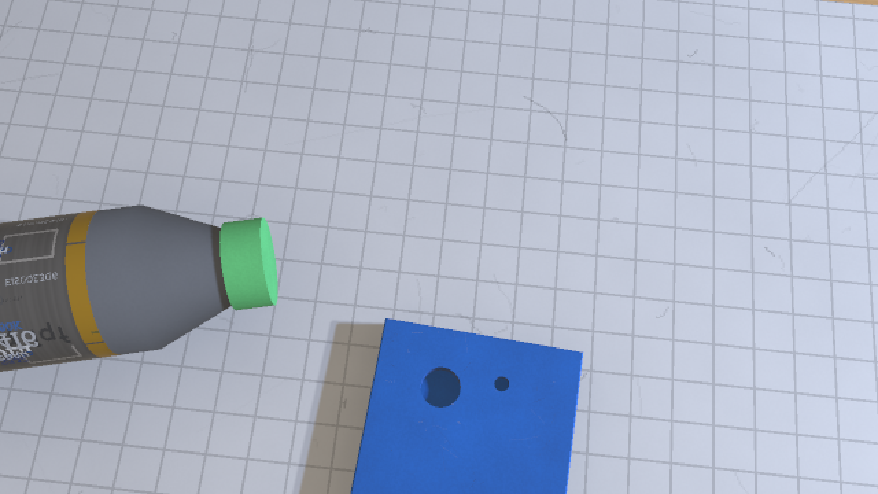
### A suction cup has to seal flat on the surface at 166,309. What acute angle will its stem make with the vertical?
About 55°.

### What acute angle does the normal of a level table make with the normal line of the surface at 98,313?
About 41°.

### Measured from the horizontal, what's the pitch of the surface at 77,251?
About 7°.

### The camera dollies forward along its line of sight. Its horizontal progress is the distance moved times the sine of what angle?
About 19°.

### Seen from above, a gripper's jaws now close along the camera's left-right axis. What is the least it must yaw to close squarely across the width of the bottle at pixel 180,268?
About 80°.

